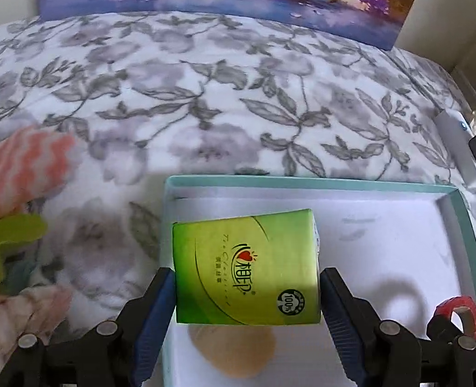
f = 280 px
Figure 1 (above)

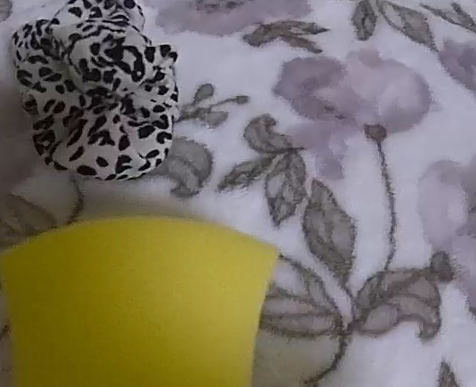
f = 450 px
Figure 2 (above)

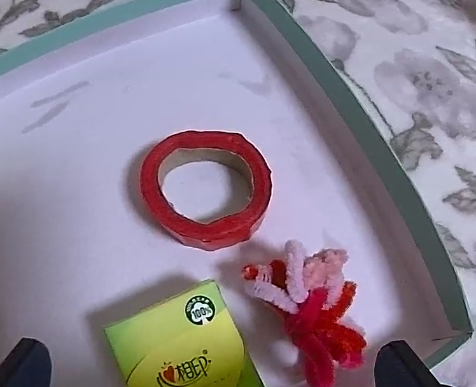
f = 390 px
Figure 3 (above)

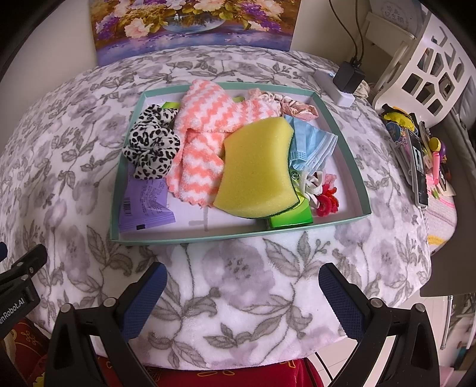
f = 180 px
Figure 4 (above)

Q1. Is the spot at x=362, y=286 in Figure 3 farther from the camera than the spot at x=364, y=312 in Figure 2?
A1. Yes

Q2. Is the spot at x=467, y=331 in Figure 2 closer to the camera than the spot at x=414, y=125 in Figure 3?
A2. Yes

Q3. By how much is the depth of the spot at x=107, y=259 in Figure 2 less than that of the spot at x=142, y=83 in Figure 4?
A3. 15.3 centimetres

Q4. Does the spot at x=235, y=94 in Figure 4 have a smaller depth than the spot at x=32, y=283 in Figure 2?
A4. No

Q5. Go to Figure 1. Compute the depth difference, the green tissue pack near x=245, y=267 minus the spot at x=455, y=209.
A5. Around -13.0 centimetres

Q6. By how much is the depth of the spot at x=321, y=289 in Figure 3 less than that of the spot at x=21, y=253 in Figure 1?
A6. 2.4 centimetres

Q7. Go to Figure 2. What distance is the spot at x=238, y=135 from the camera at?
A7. Around 16.4 centimetres

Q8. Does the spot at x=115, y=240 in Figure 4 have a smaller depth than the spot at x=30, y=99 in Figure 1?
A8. Yes

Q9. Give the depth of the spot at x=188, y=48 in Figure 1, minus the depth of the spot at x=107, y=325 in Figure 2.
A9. 20.0 centimetres

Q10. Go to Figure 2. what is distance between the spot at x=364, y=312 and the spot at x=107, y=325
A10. Around 8.1 centimetres

